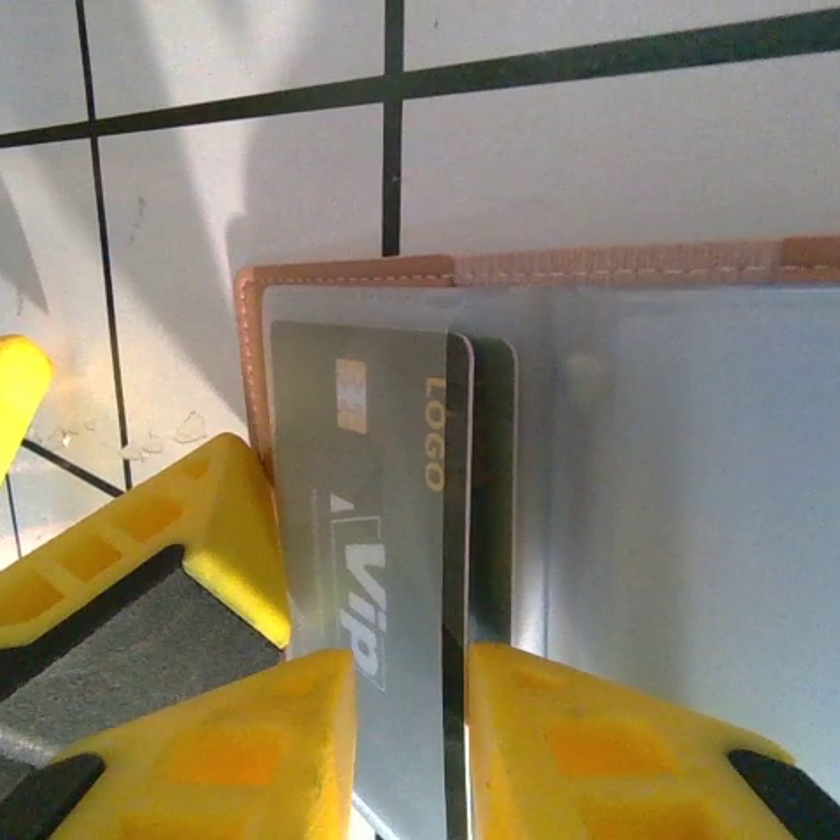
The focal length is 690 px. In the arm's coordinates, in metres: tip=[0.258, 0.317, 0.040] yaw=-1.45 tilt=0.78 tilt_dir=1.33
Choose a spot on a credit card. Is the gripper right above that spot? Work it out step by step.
Credit card: at (371, 403)
Where the gripper would land: (449, 656)
Offset right in the picture ≈ -0.016 m
Offset up in the picture ≈ 0.035 m
Picture right, in the arm's axes = (cos(yaw), sin(yaw)) = (cos(-1.45), sin(-1.45)) = (0.121, -0.993)
Picture up, in the arm's axes = (-sin(yaw), cos(yaw)) = (0.993, 0.121)
Move = offset right · picture right + offset up · picture up = -0.016 · (0.121, -0.993) + 0.035 · (0.993, 0.121) = (0.033, 0.020) m
Target = tip + move = (0.258, 0.317) + (0.033, 0.020) = (0.291, 0.337) m
Length of the move = √(0.033² + 0.020²) = 0.039 m
Lined up (within 0.02 m)? 0.039 ≥ 0.02, so no
